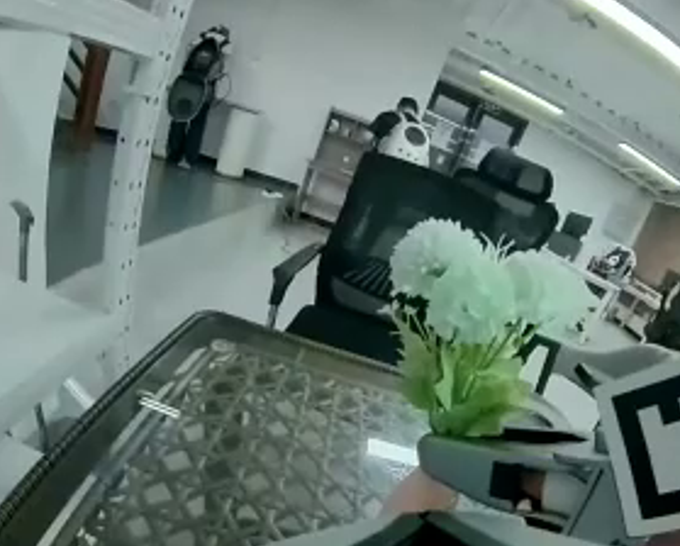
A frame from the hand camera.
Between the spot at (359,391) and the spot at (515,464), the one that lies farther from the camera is the spot at (359,391).
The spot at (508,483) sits 153 mm from the camera.
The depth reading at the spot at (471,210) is 1099 mm.
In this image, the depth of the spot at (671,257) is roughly 3948 mm.
